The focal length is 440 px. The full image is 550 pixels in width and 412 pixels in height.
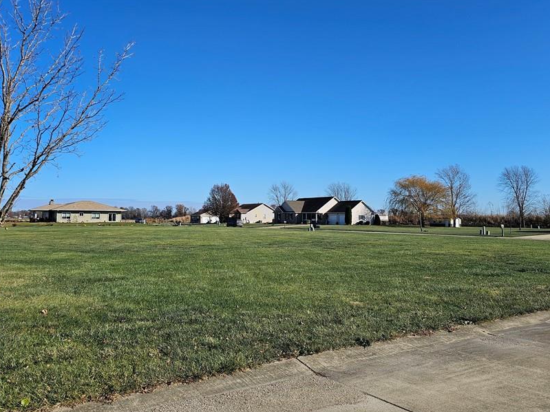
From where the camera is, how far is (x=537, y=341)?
5.88 metres

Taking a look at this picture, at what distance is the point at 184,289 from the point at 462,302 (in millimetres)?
5499

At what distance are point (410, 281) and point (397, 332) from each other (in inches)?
189

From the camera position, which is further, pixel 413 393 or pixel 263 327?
pixel 263 327

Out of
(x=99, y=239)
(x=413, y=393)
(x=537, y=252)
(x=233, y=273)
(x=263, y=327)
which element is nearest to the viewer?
(x=413, y=393)

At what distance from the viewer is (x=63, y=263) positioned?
49.7 feet

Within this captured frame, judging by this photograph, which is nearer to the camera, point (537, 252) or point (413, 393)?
point (413, 393)

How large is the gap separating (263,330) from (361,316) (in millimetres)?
1750

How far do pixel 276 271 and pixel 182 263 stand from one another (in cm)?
379

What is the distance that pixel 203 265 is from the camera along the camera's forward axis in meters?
14.4

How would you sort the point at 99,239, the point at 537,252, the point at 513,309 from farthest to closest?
1. the point at 99,239
2. the point at 537,252
3. the point at 513,309

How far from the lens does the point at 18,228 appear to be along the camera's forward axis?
5608cm

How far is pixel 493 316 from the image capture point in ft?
23.4

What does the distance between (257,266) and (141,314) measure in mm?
7238

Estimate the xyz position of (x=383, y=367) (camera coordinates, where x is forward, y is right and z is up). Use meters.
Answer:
(4.86, 1.16, -1.72)

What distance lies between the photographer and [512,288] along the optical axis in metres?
9.79

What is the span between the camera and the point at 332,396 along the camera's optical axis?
160 inches

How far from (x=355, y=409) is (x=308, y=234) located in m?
36.2

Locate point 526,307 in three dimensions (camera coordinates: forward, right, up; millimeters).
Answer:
(7812, 4313, -1746)

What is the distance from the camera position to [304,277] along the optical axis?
11626 mm

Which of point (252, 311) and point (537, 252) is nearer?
point (252, 311)

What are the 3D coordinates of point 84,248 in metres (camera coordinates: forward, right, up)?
(22.26, -9.56, -2.13)

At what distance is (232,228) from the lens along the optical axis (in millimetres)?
64388
